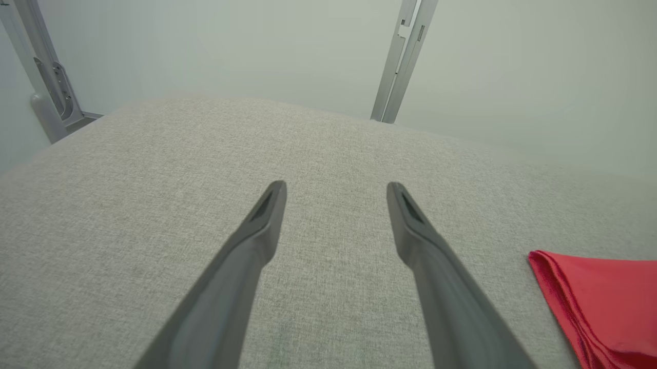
I'd like the distance from the camera to the spot at pixel (577, 331). Tell me briefly.

Close to 17.3 centimeters.

Give me the depth of the spot at pixel (275, 285). Tell me briefly.

17.5 centimeters or so.

Hey, which is nearer the camera, the spot at pixel (592, 47) or the spot at pixel (203, 183)? Tell me briefly.

The spot at pixel (203, 183), it seems.

please estimate depth for the spot at pixel (543, 105)
Tell me briefly.

About 66.0 centimeters from the camera.

hey which is further back, the spot at pixel (419, 106) or the spot at pixel (232, 197)
Tell me briefly.

Looks like the spot at pixel (419, 106).

